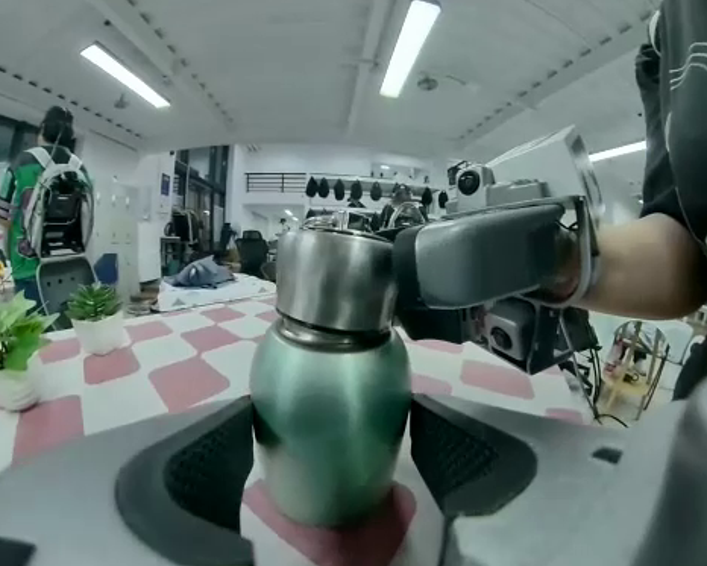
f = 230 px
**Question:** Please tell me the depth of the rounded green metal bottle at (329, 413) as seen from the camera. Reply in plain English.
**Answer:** The depth is 6.4 centimeters.

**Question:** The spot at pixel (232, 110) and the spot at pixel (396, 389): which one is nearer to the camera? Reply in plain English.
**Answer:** The spot at pixel (396, 389) is nearer.

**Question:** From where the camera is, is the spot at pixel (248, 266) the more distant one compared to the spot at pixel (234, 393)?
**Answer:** Yes

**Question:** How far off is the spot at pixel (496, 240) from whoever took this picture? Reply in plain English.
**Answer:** About 7.4 centimeters from the camera.

